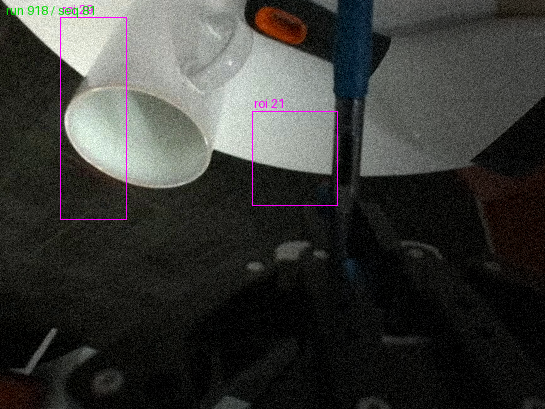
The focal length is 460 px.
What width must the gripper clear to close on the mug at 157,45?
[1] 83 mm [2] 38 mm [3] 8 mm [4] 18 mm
1
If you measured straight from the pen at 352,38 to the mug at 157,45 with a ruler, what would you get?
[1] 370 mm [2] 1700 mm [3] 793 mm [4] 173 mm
4
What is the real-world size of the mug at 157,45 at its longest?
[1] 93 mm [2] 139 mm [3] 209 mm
2
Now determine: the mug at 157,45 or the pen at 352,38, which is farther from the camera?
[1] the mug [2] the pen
1
